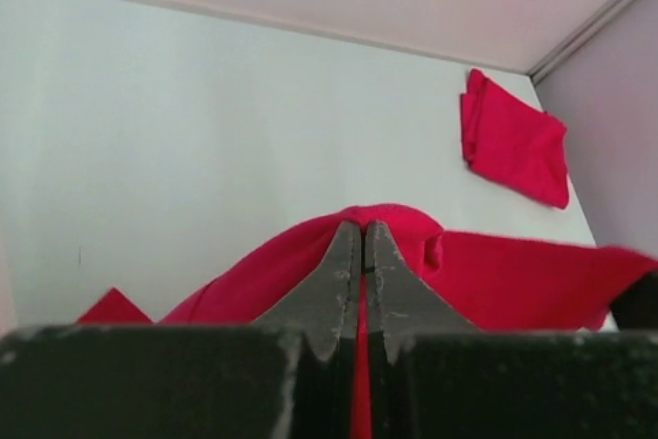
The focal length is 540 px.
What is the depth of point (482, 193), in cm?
92.0
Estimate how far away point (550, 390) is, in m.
0.032
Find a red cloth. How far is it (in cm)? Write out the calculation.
Pixel: (512, 141)
Edge pixels: (461, 111), (567, 177)
Apparent size = √((567 - 461)² + (177 - 111)²) = 125 px
True size ≈ 23.0 cm
Depth = focal length × true size / apparent size = 540 × 23.0 / 125 = 99.4 cm
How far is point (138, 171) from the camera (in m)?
0.654
